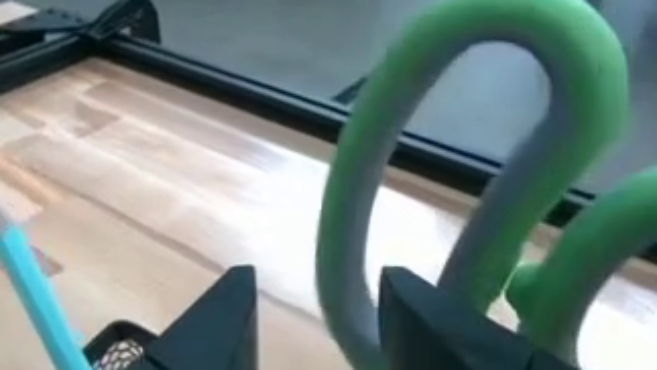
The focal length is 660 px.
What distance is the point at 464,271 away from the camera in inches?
3.88

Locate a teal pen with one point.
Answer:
[39,297]

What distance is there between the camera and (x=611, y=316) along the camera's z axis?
321 mm

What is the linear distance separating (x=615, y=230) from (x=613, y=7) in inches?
132.61

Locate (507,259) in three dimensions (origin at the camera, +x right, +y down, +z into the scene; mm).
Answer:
(25, 11, 97)

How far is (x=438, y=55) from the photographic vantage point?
92 millimetres

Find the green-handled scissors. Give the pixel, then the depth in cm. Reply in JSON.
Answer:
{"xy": [503, 230], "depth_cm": 9.5}

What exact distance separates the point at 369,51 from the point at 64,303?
8.048ft

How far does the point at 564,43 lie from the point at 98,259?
0.981 ft

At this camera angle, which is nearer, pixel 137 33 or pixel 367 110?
pixel 367 110

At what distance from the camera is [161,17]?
289.0cm

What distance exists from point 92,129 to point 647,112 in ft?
7.268

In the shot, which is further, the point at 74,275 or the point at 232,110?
the point at 232,110

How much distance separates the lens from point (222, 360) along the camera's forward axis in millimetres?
70

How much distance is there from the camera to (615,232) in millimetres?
89

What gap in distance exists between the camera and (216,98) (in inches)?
19.13

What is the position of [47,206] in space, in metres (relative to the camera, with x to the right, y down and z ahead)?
(-0.163, 0.012, 0.372)

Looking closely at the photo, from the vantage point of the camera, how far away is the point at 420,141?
417mm

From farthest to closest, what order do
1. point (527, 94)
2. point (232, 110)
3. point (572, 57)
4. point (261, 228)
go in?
1. point (527, 94)
2. point (232, 110)
3. point (261, 228)
4. point (572, 57)
